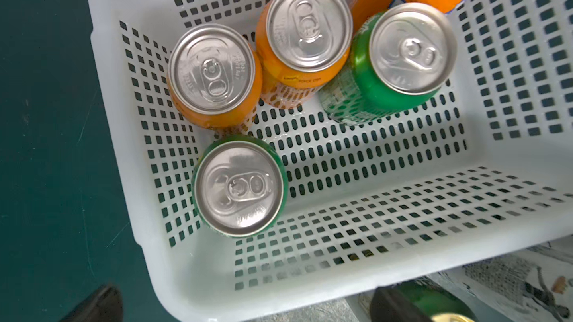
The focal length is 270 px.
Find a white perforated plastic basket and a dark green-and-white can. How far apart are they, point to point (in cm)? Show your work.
White perforated plastic basket: at (483, 174), depth ≈ 24.3 cm
Dark green-and-white can: at (239, 176), depth ≈ 16.5 cm
Gap across the image ≈ 22.0 cm
Depth gap = 24.3 - 16.5 = 7.8 cm
Distance = sqrt(gap across the image^2 + depth gap^2) = sqrt(22.0^2 + 7.8^2) = 23.3 cm
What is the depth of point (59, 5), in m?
0.296
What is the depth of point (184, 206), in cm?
22.6
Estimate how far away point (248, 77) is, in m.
0.168
